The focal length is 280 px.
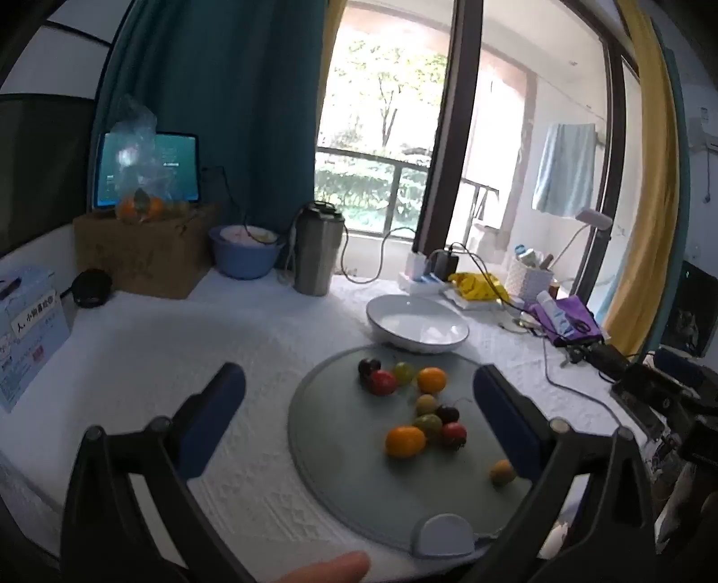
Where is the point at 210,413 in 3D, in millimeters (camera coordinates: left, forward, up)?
(50, 77, -42)

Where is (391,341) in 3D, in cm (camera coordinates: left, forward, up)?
(-5.0, 39.0, -7.5)

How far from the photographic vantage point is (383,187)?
204.8 centimetres

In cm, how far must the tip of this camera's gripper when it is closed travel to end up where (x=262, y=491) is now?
15.8

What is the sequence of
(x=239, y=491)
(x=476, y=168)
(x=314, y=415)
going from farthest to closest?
1. (x=476, y=168)
2. (x=314, y=415)
3. (x=239, y=491)

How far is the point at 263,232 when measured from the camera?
1.887ft

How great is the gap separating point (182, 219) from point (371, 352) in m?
0.362

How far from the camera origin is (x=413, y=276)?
0.635 meters

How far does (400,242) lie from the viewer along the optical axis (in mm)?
2183

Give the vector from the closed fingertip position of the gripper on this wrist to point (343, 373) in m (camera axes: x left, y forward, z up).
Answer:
(0.016, 0.203, -0.071)

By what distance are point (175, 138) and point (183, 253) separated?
0.295m

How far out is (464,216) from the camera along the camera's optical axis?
7.427 ft

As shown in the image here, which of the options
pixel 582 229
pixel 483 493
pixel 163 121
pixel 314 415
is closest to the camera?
pixel 483 493

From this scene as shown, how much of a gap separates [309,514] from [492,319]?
1.726 feet

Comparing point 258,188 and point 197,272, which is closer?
point 197,272

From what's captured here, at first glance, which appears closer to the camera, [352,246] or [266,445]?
[266,445]

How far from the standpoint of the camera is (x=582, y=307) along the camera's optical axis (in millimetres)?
544

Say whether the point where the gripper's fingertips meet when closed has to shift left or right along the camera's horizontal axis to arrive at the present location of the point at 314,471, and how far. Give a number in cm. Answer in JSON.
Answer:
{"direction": "left", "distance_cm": 3.6}

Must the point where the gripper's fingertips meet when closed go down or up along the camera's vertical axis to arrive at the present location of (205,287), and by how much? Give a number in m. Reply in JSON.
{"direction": "up", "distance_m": 0.039}

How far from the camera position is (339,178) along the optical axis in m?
1.967

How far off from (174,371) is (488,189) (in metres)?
2.540

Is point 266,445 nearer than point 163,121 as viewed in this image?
Yes

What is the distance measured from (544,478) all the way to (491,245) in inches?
97.02

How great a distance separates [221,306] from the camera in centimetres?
41.7

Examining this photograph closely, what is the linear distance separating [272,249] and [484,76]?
2.354m

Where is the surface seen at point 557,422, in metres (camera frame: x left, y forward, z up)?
(-0.065, 0.063, -0.043)

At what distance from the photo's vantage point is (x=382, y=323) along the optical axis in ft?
1.506
